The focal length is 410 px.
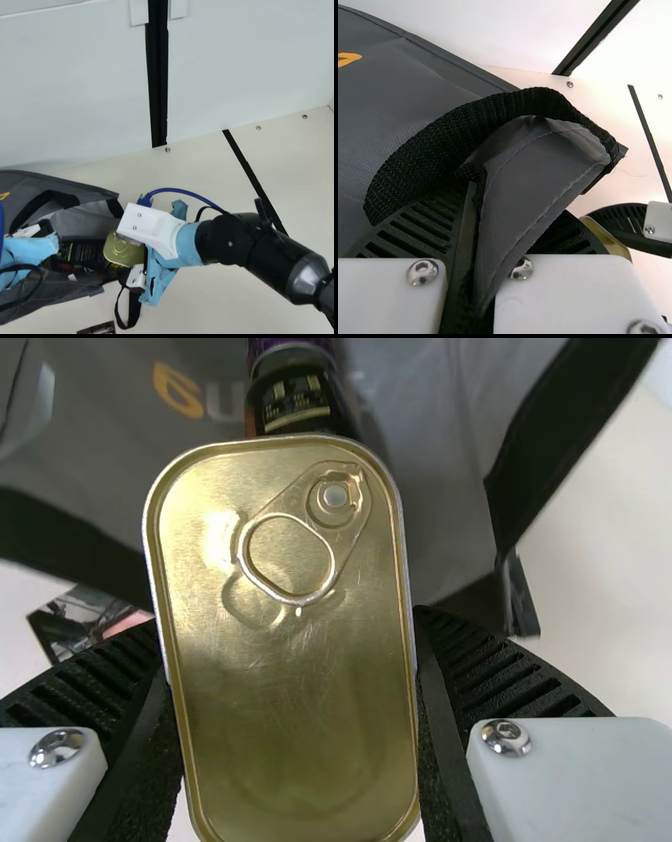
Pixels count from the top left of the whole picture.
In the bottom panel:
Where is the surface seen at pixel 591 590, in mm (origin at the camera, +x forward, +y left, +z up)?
(258, -161, -1)

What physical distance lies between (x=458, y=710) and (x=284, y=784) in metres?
0.042

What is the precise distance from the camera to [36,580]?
251 mm

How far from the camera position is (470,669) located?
0.287ft

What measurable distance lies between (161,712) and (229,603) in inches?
0.98

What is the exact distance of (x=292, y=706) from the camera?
89 millimetres

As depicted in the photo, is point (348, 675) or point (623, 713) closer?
point (348, 675)

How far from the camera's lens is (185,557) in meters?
0.086

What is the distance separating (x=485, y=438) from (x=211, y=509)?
251mm

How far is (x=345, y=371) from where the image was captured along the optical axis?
29.4cm

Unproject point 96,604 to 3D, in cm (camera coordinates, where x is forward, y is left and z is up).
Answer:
(24.9, 14.6, -0.9)

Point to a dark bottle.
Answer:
(300, 401)

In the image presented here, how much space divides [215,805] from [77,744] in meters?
0.037

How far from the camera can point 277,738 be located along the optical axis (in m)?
0.089

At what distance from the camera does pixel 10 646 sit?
0.240 meters

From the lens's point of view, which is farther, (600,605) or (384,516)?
(600,605)

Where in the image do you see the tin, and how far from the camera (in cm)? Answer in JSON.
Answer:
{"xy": [293, 696], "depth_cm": 8.9}

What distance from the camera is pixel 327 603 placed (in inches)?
3.47

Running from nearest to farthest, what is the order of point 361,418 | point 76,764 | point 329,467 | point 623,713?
point 76,764 → point 329,467 → point 623,713 → point 361,418
